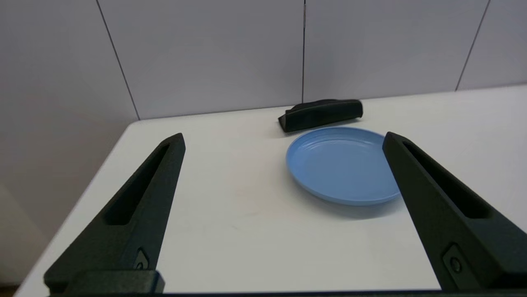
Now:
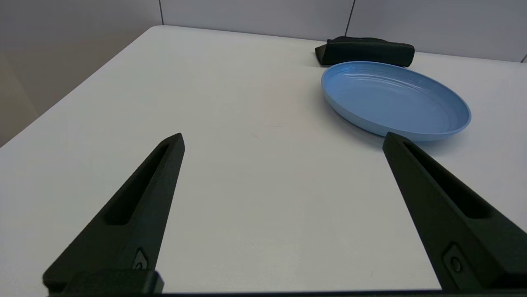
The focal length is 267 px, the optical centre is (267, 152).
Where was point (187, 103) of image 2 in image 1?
[174, 205]
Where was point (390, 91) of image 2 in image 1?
[348, 152]
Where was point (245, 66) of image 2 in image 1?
[219, 150]
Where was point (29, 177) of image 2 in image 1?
out of view
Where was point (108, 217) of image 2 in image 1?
on the gripper
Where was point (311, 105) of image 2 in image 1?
[282, 182]
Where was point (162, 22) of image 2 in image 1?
[138, 117]
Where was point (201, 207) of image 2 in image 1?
out of view
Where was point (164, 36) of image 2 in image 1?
[142, 132]
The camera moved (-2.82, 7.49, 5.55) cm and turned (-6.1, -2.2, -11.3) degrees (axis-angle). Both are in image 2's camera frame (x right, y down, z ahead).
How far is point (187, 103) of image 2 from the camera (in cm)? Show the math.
Match in image 1: (174, 205)
Lens distortion: small
Corrected for the turn = (174, 205) rotated by (6.1, 2.2, 11.3) degrees = (181, 158)
Parallax in y = 158 - 103 = 55 px
Pixels from centre = 158 - 152 = 6 px
Depth = (focal length × move down - pixels from centre × move ahead) / parallax = (267 × 7.49 - 6 × 5.55) / 55 = (1999.83 - 33.3) / 55 = 1966.53 / 55 = 35.8 cm
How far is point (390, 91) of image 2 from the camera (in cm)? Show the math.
Match in image 1: (348, 152)
Lens distortion: small
Corrected for the turn = (348, 152) rotated by (6.1, 2.2, 11.3) degrees = (361, 141)
Parallax in y = 141 - 91 = 50 px
Pixels from centre = 141 - 152 = -11 px
Depth = (focal length × move down - pixels from centre × move ahead) / parallax = (267 × 7.49 - (-11) × 5.55) / 50 = (1999.83 - (-61.05)) / 50 = 2060.88 / 50 = 41.2 cm
